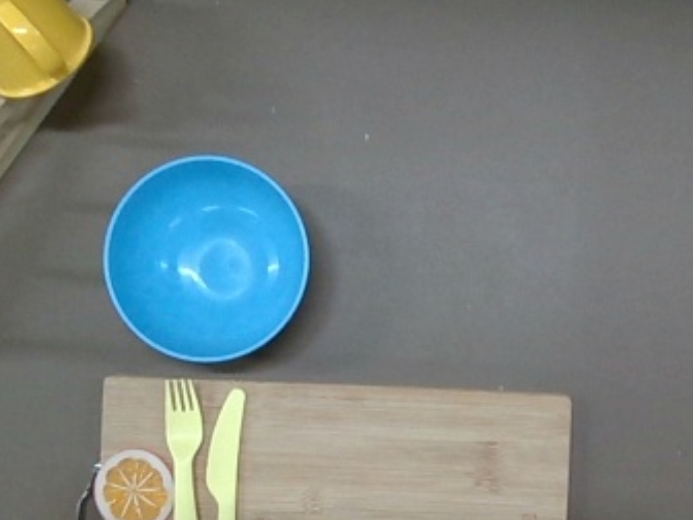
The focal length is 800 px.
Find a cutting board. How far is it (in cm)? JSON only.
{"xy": [403, 510], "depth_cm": 56.2}
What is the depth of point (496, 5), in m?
0.57
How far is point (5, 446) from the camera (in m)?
0.57
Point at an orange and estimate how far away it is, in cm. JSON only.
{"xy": [133, 485], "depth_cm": 55.8}
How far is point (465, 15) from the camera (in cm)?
57.4
